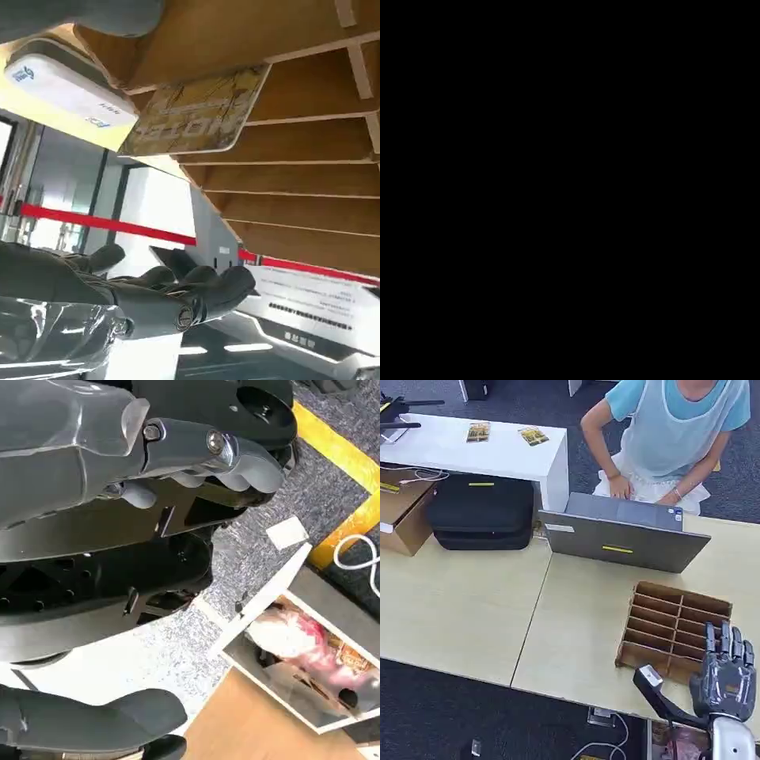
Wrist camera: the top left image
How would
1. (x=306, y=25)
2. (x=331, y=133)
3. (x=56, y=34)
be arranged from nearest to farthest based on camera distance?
(x=306, y=25), (x=331, y=133), (x=56, y=34)

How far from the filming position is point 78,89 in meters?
0.30

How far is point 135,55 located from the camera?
15.2 centimetres

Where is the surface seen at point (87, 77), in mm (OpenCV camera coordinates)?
(-89, -97, 291)

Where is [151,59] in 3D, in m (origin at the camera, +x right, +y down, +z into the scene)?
(-0.016, -0.055, 0.144)

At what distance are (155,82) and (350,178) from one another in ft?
0.29

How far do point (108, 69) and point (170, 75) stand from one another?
32 millimetres

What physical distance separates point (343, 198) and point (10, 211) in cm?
140.8

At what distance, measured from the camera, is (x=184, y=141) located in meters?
0.11

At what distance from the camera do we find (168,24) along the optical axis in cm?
14.7

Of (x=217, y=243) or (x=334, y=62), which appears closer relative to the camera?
(x=334, y=62)

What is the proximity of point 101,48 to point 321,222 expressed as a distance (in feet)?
0.43

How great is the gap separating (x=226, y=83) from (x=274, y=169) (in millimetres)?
69

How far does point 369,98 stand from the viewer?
10.7cm

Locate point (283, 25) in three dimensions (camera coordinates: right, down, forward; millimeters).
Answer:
(28, -50, 106)

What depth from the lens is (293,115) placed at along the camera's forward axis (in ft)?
0.39

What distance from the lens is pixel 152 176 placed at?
3635 mm

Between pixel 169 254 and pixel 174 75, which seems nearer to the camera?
pixel 174 75

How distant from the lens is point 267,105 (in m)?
0.13

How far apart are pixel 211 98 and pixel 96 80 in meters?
0.21

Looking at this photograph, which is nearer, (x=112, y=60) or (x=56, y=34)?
(x=112, y=60)

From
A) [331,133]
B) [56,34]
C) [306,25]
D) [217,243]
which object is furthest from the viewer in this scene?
[217,243]

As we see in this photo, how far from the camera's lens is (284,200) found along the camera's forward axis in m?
0.19
